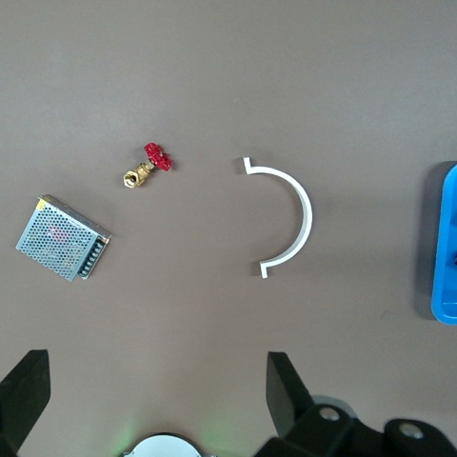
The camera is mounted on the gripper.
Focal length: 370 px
Question: Determine the physical width of the perforated metal power supply box. Use millimetres.
Answer: Approximately 126 mm.

Question: How far back from the lens is the perforated metal power supply box in millimetres?
Answer: Depth: 608 mm.

